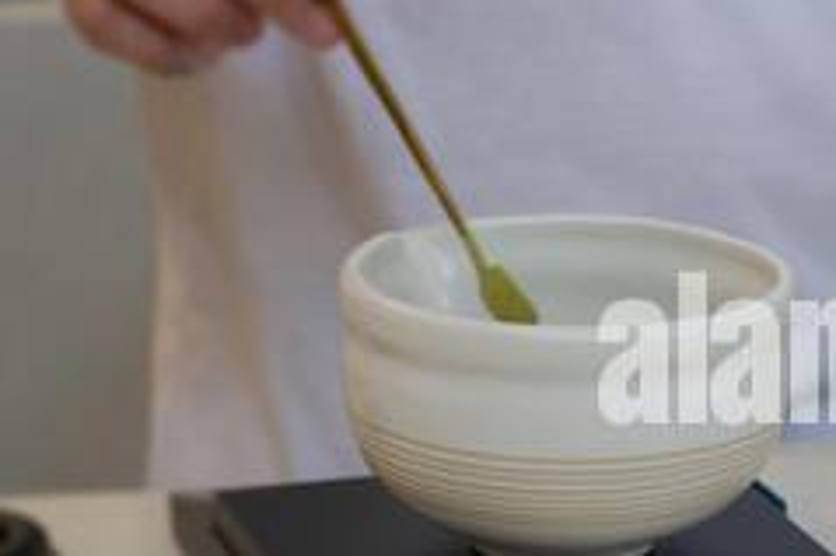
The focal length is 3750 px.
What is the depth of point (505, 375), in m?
0.965
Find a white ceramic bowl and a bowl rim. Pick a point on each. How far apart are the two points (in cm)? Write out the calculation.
White ceramic bowl: at (543, 386), depth ~ 96.5 cm
Bowl rim: at (543, 333), depth ~ 95.8 cm
Offset in the image plane ~ 1.3 cm
Depth offset = 96.5 - 95.8 = 0.7 cm
Straight-line distance = sqrt(offset in the image plane**2 + depth offset**2) = sqrt(1.3**2 + 0.7**2) = 1.5 cm
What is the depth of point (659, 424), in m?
0.975
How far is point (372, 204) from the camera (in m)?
1.287
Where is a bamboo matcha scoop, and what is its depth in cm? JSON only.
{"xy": [438, 187], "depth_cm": 102.5}
